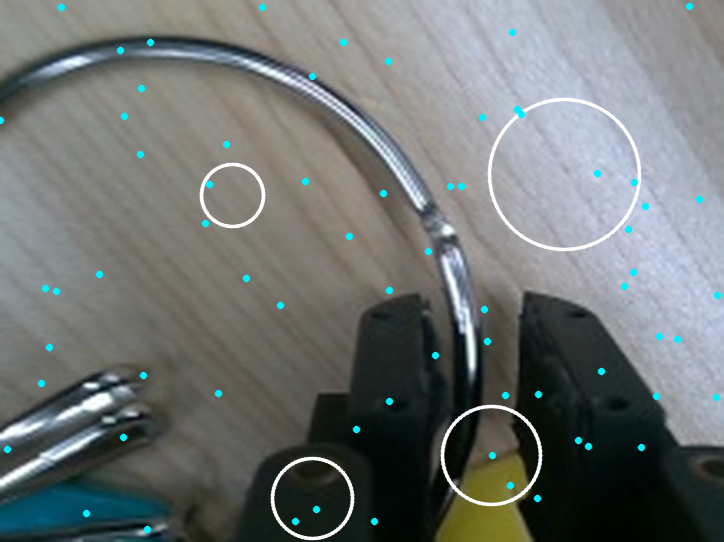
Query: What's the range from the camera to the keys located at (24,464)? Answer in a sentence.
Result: The z-distance from the camera to the keys located at (24,464) is 0.105 metres.
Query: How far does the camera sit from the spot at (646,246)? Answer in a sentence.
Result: The spot at (646,246) is at a depth of 0.111 metres.
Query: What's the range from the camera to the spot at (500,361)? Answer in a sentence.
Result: The distance from the camera to the spot at (500,361) is 0.113 metres.
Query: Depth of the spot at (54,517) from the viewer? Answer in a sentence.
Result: The estimated depth of the spot at (54,517) from the camera is 0.106 metres.
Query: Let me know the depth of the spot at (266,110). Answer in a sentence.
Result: The camera sees the spot at (266,110) at a depth of 0.109 metres.
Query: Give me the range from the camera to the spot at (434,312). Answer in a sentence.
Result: The distance from the camera to the spot at (434,312) is 0.112 metres.
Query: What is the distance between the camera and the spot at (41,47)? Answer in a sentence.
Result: The image puts the spot at (41,47) at a depth of 0.108 metres.
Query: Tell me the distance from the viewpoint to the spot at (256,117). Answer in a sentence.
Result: Along the camera's viewing axis, the spot at (256,117) is 0.109 metres out.
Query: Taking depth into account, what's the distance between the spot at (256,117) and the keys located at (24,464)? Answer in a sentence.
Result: The straight-line distance between the spot at (256,117) and the keys located at (24,464) is 0.060 metres.
